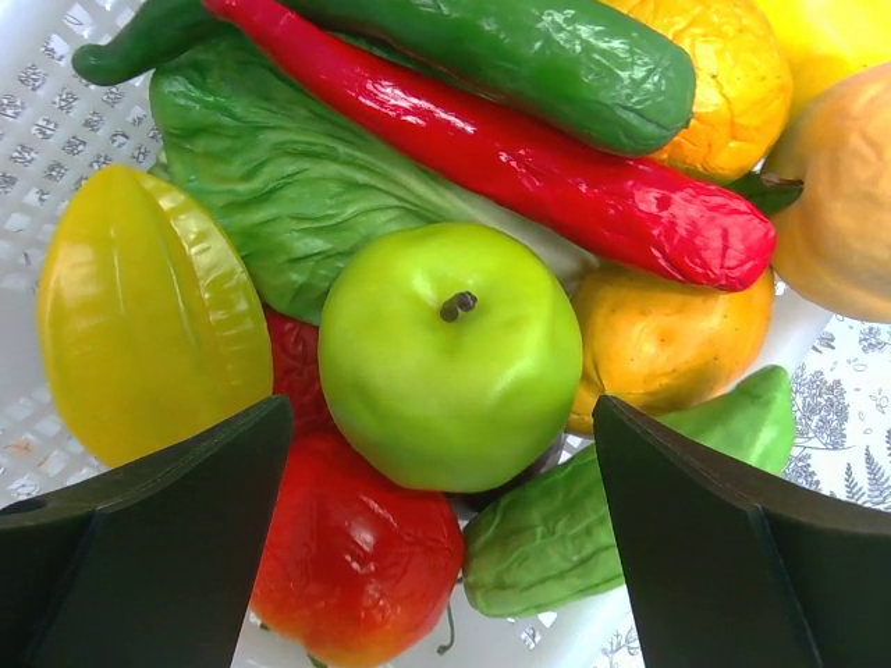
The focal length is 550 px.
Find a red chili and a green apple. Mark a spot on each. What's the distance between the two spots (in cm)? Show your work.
Red chili: pixel (629, 209), depth ≈ 15.2 cm
Green apple: pixel (450, 337), depth ≈ 14.0 cm
Offset across the image ≈ 6.1 cm
Depth offset = 15.2 - 14.0 = 1.2 cm
Total distance = √(offset across the image² + depth offset²) = √(6.1² + 1.2²) = 6.2 cm
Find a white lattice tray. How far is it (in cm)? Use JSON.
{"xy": [66, 128], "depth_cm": 16.5}
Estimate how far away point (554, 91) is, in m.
0.13
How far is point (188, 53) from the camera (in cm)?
15.2
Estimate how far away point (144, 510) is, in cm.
7.8
